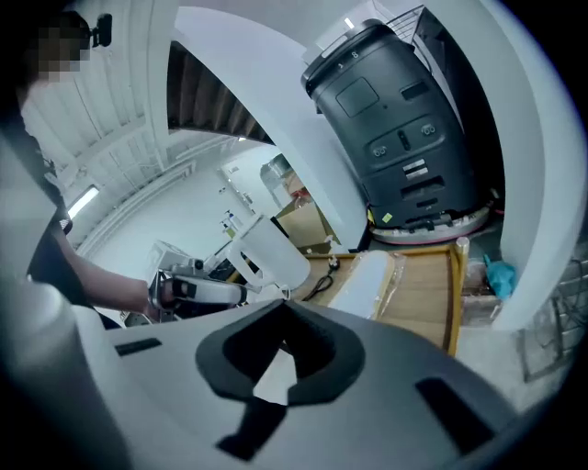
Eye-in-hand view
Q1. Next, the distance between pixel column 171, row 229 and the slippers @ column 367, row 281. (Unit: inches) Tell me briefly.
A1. Pixel column 171, row 229 and the slippers @ column 367, row 281 sit about 135.3 in from each other.

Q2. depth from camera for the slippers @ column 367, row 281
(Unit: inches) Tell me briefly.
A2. The slippers @ column 367, row 281 has a depth from the camera of 10.3 in.

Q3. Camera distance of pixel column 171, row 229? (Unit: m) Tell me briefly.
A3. The range from the camera to pixel column 171, row 229 is 2.454 m.

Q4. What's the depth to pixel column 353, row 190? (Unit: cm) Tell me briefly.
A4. Pixel column 353, row 190 sits 88.5 cm from the camera.

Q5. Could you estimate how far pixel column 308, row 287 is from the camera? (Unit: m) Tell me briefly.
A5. The camera is separated from pixel column 308, row 287 by 0.420 m.

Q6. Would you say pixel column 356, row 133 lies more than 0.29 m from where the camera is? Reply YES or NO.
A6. YES

